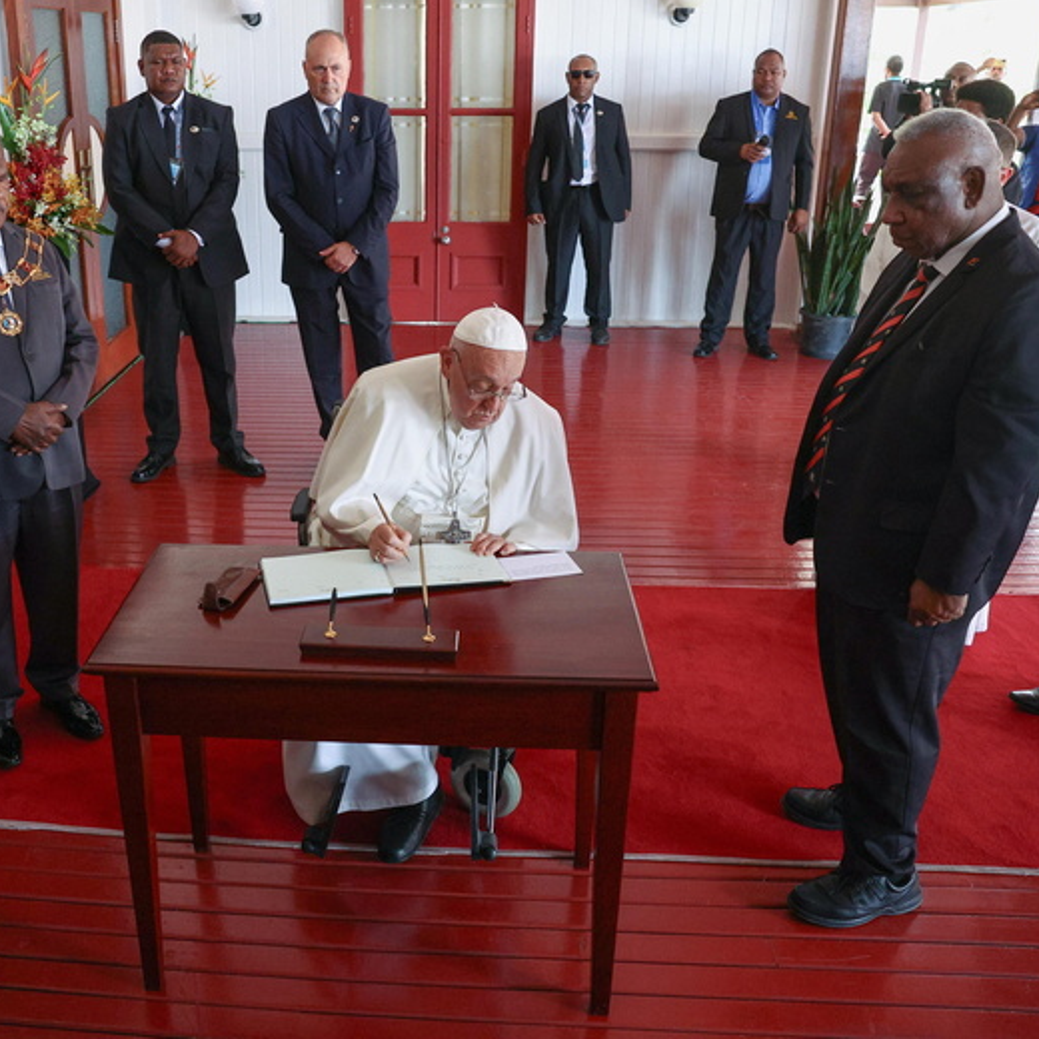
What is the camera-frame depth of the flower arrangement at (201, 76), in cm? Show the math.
Edges: (196, 43), (198, 96)
Physical span parallel to the image plane ≈ 35.3 cm
Span in pixels = √((198 − 196)² + (96 − 43)²) = 53 px
Focal length ≈ 1170 px
Depth = focal length × physical span / span in pixels = 1170 × 35.3 / 53 = 779.3 cm
